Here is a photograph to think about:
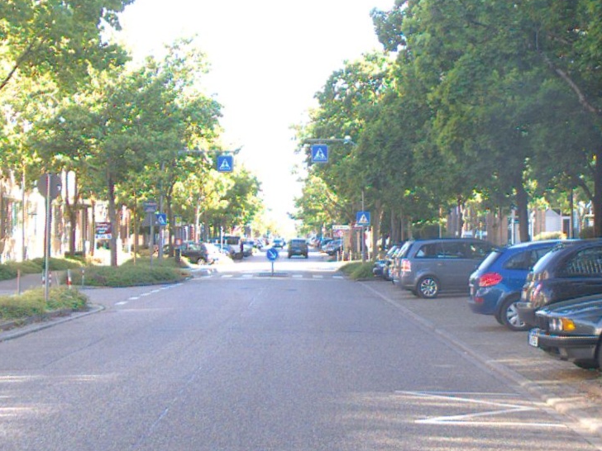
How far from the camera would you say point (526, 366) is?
55.2ft

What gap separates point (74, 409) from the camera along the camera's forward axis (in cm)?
1247

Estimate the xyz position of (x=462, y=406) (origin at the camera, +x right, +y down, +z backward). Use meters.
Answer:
(1.57, 1.67, -12.91)

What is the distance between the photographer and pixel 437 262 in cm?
3752

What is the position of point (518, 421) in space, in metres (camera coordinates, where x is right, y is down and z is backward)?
(1.92, 1.65, -11.72)

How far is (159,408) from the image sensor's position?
12.4m

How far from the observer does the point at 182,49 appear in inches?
3001

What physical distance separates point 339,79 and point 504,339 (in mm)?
59297

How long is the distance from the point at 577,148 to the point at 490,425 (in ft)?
106

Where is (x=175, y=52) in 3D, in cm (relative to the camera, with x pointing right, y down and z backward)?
(-708, -931, -7555)

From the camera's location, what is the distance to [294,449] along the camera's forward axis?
32.9 feet

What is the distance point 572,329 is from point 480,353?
4.22 meters

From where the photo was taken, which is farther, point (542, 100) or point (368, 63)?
point (368, 63)

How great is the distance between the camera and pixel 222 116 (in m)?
75.9

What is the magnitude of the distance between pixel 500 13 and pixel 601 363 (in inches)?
590

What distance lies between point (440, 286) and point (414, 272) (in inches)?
33.3

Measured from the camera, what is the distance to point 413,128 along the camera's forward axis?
5269 cm

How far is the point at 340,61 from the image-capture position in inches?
3095

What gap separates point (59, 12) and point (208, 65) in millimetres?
52405
